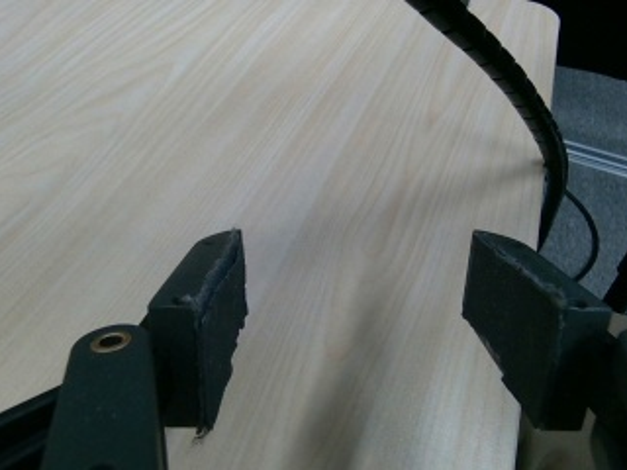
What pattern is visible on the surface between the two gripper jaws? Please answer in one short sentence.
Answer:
The surface bears a pale, streaked wood-grain pattern.
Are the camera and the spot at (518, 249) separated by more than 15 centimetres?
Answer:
no
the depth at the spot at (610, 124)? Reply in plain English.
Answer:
Depth: 126.5 centimetres.
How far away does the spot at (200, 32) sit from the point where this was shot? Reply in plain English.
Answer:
Estimated at 29.7 centimetres.
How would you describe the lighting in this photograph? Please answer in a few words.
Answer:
Dim, soft and somewhat uneven.
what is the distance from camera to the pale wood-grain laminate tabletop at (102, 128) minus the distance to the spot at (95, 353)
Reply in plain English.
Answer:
Approximately 16.9 centimetres.
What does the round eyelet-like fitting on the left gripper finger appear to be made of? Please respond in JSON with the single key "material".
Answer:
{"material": "metal"}
